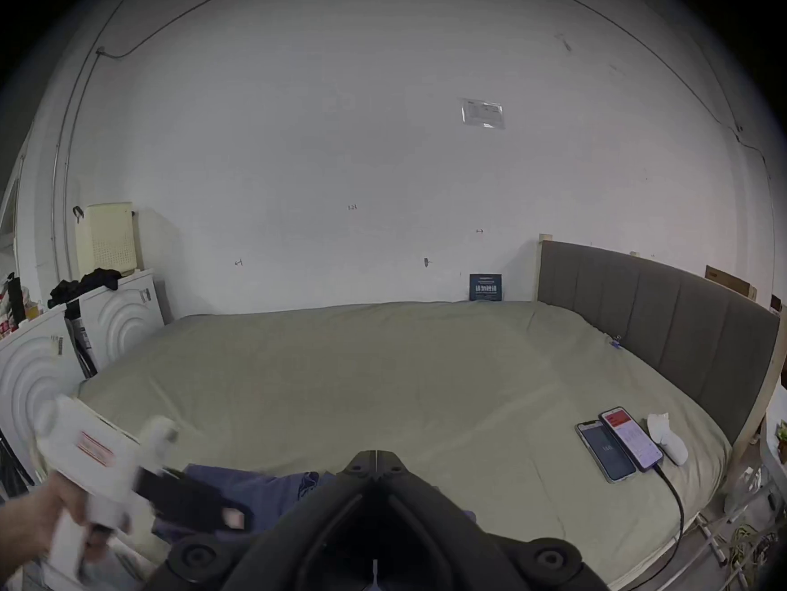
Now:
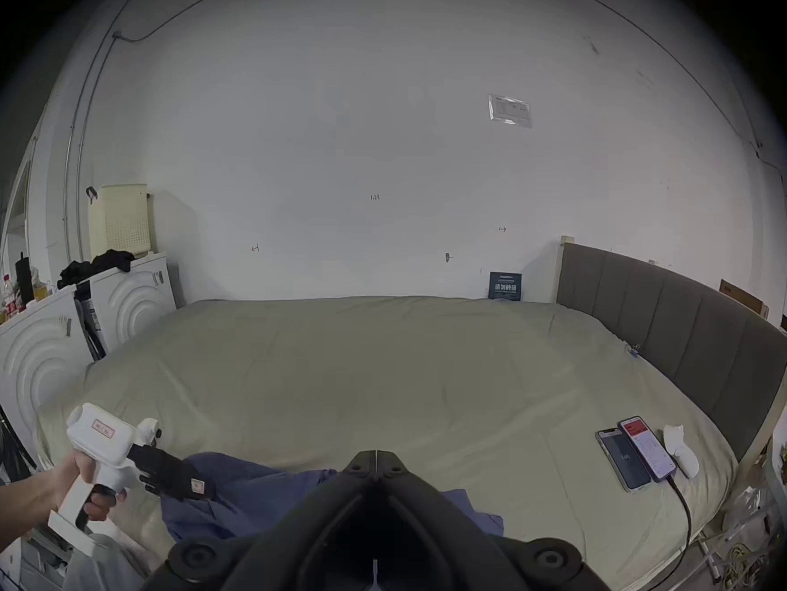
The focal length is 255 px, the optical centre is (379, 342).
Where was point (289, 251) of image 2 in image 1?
[271, 264]
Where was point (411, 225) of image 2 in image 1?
[389, 232]
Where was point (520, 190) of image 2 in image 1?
[495, 192]
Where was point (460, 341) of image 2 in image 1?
[438, 343]
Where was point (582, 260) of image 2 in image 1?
[560, 256]
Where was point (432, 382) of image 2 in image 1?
[409, 385]
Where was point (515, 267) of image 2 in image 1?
[494, 268]
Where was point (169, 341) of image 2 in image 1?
[158, 357]
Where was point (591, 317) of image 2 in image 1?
[571, 312]
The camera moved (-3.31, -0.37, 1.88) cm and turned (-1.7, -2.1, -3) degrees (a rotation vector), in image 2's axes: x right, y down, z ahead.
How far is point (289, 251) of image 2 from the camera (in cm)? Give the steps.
Same point in image 1: (271, 264)
Lens distortion: too large to triangulate
Depth: about 119.4 cm
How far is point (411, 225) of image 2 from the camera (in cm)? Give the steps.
Same point in image 1: (389, 232)
Lens distortion: too large to triangulate
Depth: about 110.5 cm
